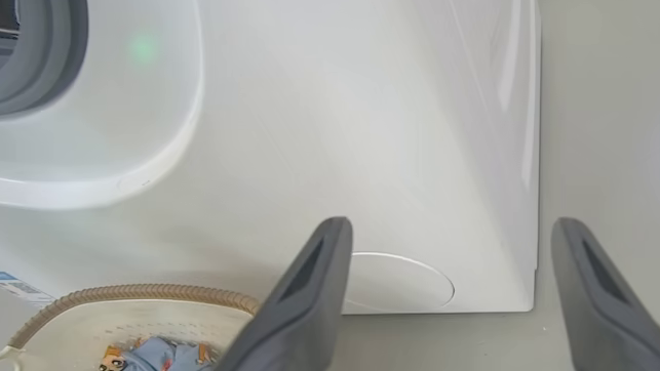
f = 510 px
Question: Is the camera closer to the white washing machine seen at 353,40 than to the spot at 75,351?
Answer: Yes.

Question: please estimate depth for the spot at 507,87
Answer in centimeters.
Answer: I'd estimate 35.2 centimeters.

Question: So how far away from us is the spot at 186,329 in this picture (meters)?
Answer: 0.451 meters from the camera.

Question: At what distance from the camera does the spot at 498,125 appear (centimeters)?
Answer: Close to 31.2 centimeters.

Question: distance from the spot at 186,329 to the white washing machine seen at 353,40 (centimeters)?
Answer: Somewhere around 33.0 centimeters.

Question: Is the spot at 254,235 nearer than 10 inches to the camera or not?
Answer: No.

